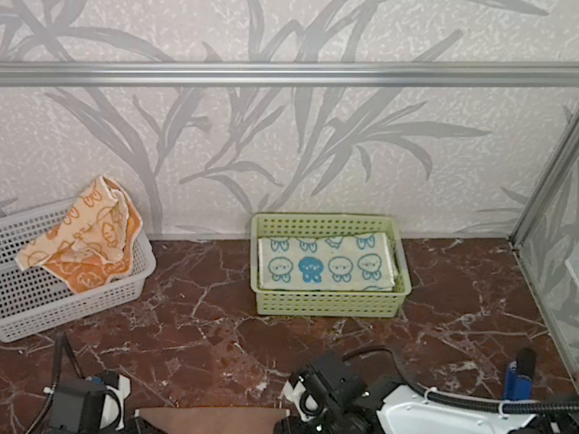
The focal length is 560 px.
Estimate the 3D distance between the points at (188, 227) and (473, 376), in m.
0.662
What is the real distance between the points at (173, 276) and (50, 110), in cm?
39.8
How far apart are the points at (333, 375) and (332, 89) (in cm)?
55.1
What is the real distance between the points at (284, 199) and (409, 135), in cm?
28.3
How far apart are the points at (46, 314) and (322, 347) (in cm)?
51.6
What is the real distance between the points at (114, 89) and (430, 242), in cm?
74.4
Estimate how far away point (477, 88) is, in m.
1.024
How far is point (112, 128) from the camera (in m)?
1.082
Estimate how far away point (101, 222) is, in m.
1.202
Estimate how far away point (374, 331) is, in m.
1.095
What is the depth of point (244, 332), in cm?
109.3
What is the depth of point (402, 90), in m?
1.026
